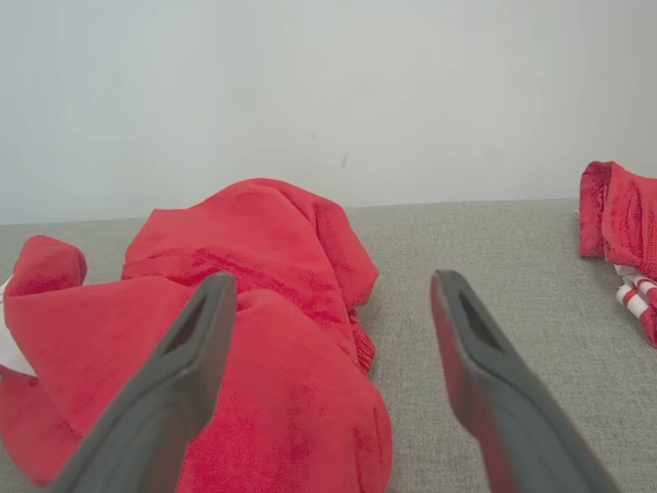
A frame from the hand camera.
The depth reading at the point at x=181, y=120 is 64.8 centimetres.
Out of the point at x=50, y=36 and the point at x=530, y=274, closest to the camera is the point at x=530, y=274.
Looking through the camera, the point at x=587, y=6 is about 51.2 centimetres away.
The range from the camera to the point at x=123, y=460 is 6.5 centimetres.
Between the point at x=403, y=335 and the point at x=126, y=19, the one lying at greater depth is the point at x=126, y=19.
